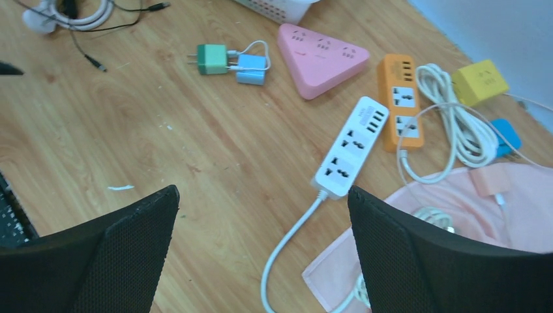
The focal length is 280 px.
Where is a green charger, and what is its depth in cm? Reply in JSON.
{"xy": [212, 55], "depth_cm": 42.6}
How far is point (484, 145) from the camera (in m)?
0.401
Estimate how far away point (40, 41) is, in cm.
43.7
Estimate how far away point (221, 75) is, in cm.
44.7
